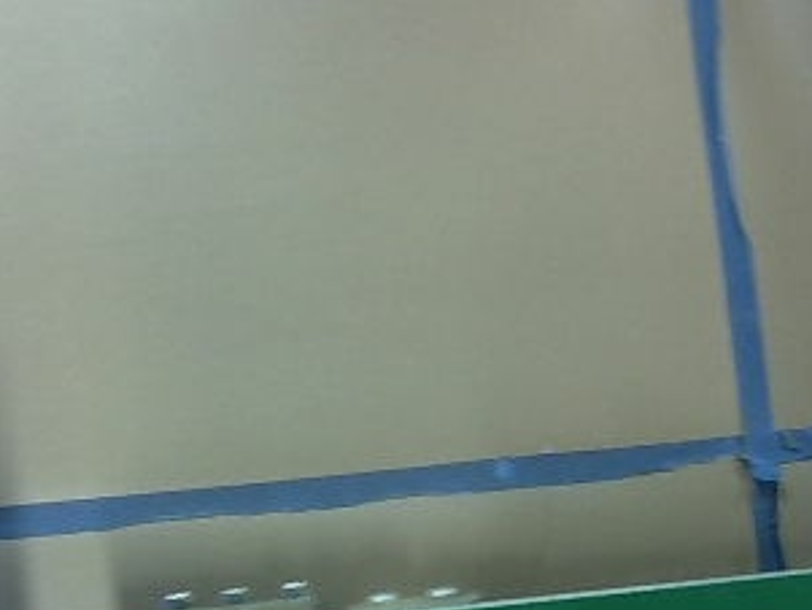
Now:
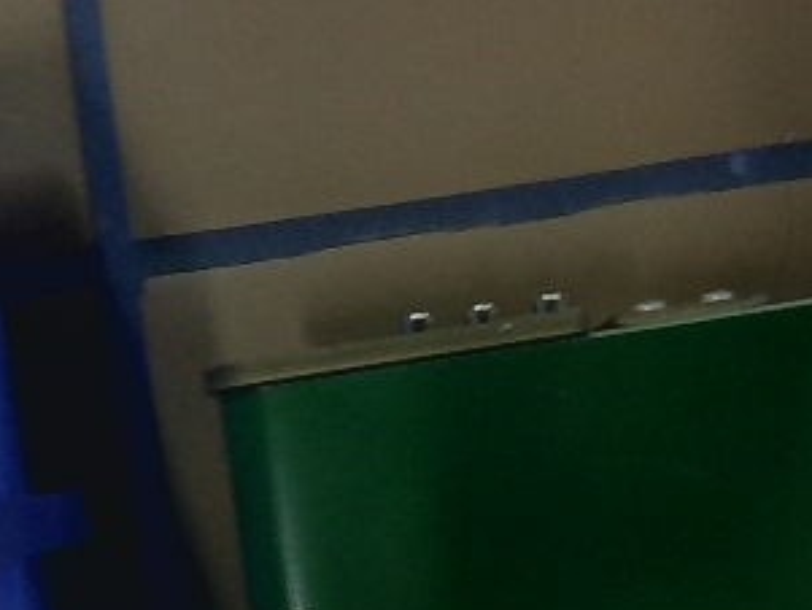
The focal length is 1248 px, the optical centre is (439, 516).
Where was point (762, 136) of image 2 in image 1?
[525, 446]
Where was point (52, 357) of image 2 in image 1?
out of view
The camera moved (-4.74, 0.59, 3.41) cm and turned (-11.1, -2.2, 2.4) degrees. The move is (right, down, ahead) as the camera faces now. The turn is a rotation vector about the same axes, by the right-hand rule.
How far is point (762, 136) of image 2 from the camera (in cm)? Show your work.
Match in image 1: (525, 446)
Lens distortion: small
With the camera's turn undone = (525, 446) rotated by (11.1, 2.2, -2.4) degrees = (569, 192)
Parallax in x = 569 − 762 = -193 px
Pixels from centre = 569 − 439 = 130 px
Depth = (focal length × move right − pixels from centre × move ahead) ÷ parallax = (1248 × (-4.74) − 130 × 3.41) ÷ (-193) = (-5915.52 − 443.3) ÷ (-193) = -6358.82 ÷ (-193) = 32.9 cm
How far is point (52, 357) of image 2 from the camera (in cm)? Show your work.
Match in image 1: out of view, so can't triangulate
Depth ≈ 32.9 cm
